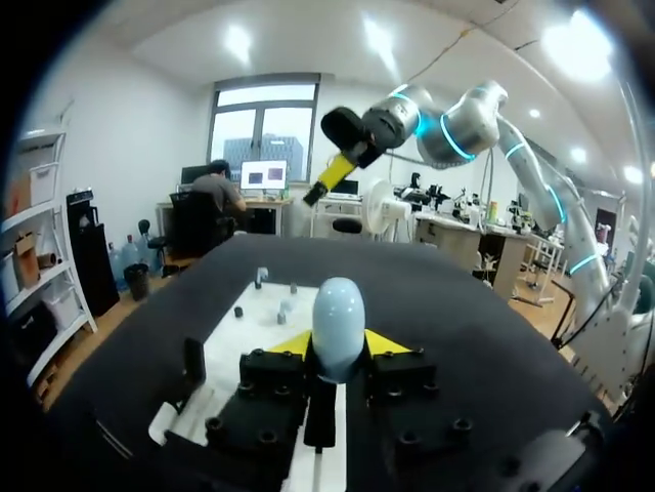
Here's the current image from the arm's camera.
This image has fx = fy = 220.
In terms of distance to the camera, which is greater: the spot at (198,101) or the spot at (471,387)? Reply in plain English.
The spot at (198,101) is the farther one.

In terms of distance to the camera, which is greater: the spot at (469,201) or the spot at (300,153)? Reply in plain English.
The spot at (300,153) is the farther one.

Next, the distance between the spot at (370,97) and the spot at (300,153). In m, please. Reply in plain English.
I get 1.22 m.

